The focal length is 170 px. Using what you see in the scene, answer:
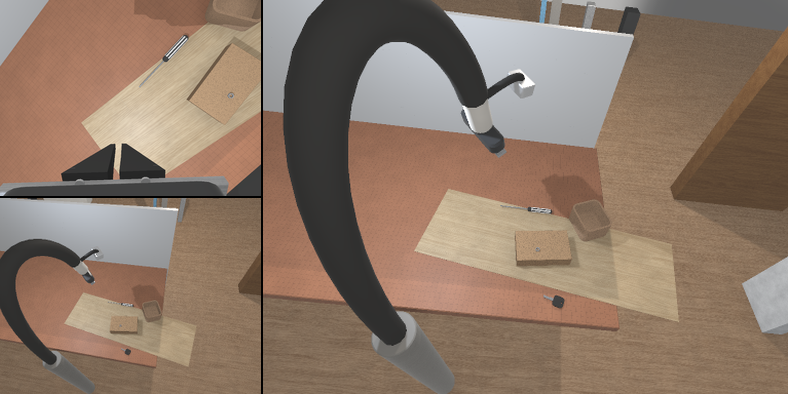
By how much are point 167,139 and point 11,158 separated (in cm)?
42.3

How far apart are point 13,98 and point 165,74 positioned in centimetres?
40.2

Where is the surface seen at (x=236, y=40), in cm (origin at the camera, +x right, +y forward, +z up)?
(22.7, 36.4, 12.2)

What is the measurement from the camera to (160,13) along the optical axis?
0.385 metres

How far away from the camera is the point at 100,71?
0.416m

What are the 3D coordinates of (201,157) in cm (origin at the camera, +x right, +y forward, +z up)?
(16.2, 39.3, -13.5)

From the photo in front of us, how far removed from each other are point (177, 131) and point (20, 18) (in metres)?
0.521

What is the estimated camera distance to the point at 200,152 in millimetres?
392

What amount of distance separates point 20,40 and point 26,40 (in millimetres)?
15

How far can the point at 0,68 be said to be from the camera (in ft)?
1.500

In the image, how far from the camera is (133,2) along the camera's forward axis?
393 millimetres

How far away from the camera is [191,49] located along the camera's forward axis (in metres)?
0.379

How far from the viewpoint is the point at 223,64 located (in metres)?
0.339

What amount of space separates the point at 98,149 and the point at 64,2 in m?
0.373

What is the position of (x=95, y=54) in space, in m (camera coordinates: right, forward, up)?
(-0.086, 0.415, 0.105)

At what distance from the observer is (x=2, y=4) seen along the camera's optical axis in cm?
41.2

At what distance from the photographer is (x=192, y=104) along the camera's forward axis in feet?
1.269

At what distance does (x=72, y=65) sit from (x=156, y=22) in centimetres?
22.6
